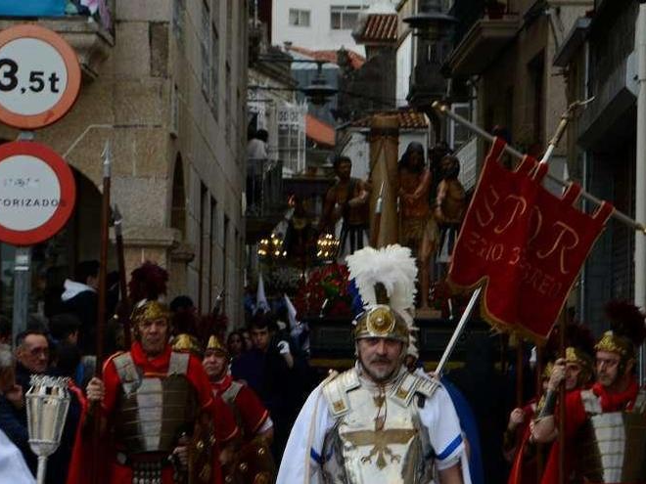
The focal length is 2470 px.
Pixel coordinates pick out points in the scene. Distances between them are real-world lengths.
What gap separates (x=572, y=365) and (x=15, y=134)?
755cm

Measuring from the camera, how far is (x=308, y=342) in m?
23.4

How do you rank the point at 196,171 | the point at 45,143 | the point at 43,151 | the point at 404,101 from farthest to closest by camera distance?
1. the point at 404,101
2. the point at 196,171
3. the point at 45,143
4. the point at 43,151

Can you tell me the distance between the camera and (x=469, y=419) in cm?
1456

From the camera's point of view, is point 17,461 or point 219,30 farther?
point 219,30

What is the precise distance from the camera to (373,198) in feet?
79.1

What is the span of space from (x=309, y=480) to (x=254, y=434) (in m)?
5.56

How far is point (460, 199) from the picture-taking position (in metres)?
24.2

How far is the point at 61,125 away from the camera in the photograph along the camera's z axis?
2060 centimetres

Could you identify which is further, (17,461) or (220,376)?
(220,376)

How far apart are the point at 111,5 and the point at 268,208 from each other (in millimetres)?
28756

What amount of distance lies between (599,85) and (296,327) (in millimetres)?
5313

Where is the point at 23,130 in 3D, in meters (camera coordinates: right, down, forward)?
(-1.68, -0.63, 13.86)

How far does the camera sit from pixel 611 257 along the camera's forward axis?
77.6 feet

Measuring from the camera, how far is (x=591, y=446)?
44.7 feet

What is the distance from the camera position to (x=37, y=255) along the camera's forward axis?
23.1 metres

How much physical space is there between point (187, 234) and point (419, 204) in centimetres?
227

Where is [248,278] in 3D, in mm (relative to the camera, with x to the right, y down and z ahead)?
(-1549, 749, 51159)

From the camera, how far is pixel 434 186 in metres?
25.2

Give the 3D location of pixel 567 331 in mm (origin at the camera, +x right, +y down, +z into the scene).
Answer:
(1529, 564, 15482)

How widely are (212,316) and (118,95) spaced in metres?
4.04

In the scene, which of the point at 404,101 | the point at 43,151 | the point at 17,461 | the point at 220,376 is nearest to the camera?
the point at 17,461

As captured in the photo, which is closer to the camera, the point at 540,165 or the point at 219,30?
the point at 540,165
